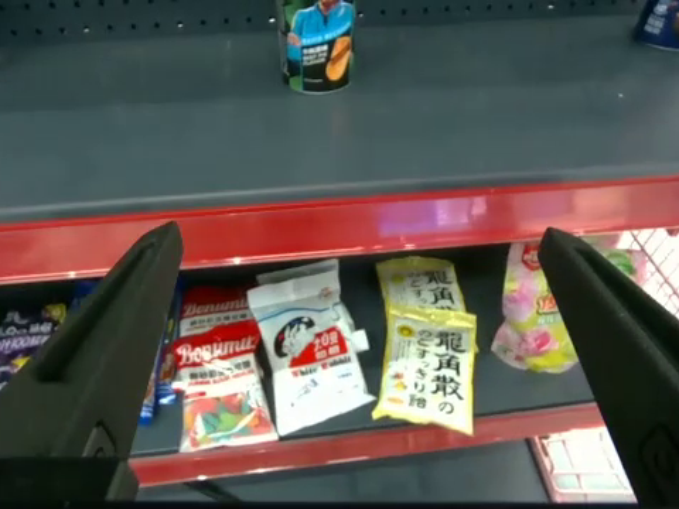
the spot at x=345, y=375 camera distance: 64.5 centimeters
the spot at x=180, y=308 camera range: 73.6 centimeters
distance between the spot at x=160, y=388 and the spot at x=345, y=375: 26.4 centimeters
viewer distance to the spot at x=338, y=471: 95.8 centimeters
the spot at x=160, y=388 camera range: 65.0 centimeters
